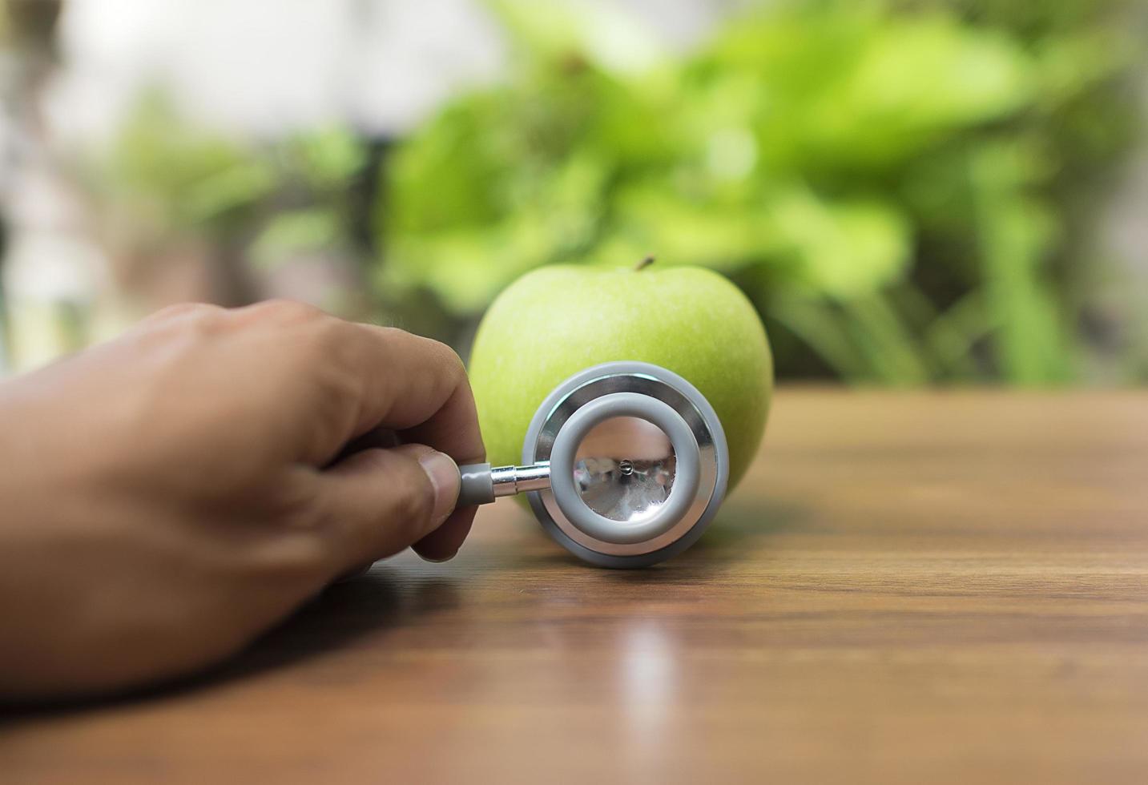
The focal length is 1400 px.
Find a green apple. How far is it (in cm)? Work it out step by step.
Location: (621, 329)
Edges: (474, 345), (768, 345)
Span in the image = 768 - 474 = 294 px
Real span ≈ 7.3 cm
Depth = focal length * real span / span in the image = 1400 * 7.3 / 294 = 34.8 cm
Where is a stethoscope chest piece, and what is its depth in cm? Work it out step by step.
Location: (618, 464)
Edges: (461, 488), (726, 448)
Span in the image = sqrt((726 - 461)^2 + (488 - 448)^2) = 268 px
Real span ≈ 6.0 cm
Depth = focal length * real span / span in the image = 1400 * 6.0 / 268 = 31.3 cm
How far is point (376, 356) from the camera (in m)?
0.29
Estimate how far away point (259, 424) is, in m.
0.26
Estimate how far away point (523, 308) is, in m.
0.35
